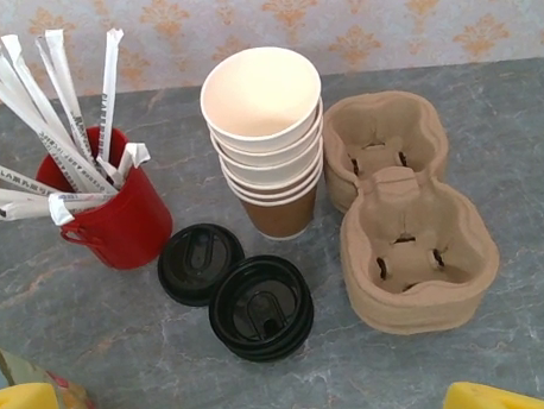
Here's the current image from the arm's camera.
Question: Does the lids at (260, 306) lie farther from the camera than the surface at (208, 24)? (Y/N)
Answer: N

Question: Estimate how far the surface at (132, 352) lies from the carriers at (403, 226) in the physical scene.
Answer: 27 cm

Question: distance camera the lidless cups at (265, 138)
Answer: 32 cm

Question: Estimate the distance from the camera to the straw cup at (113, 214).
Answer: 40 cm

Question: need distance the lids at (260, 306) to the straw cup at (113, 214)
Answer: 15 cm

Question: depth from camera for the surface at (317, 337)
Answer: 42 cm

